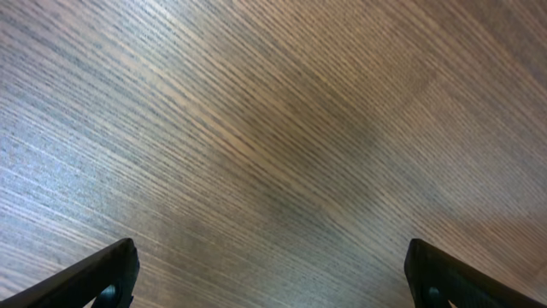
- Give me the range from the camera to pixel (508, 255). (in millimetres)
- 187 millimetres
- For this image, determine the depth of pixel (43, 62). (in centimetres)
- 12.1 centimetres
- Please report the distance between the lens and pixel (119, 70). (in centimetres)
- 12.6 centimetres
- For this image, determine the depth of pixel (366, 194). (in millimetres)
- 160 millimetres
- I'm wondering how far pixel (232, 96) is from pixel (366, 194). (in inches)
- 3.6 inches
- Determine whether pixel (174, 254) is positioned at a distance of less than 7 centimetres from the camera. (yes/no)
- no
